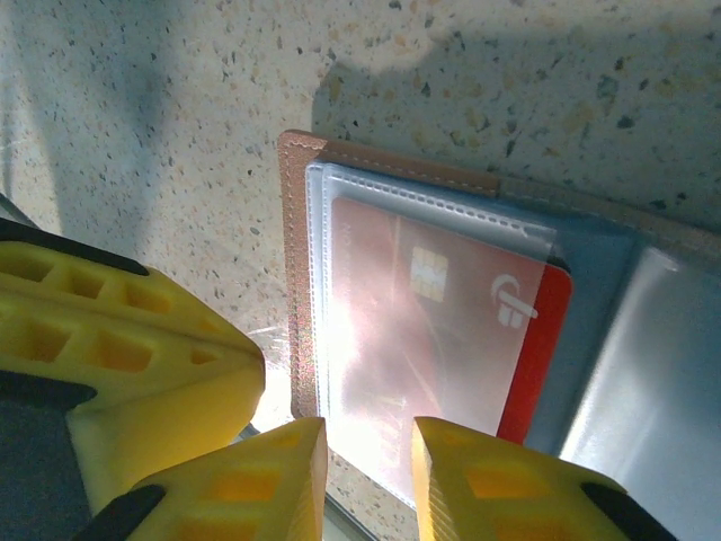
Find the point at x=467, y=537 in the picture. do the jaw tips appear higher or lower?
higher

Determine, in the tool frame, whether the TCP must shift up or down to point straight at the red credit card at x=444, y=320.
up

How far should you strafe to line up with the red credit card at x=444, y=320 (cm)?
right by 1.6 cm

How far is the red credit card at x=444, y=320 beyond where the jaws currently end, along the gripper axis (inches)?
0.5 in

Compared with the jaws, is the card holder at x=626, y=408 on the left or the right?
right

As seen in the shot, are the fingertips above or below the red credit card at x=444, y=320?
below

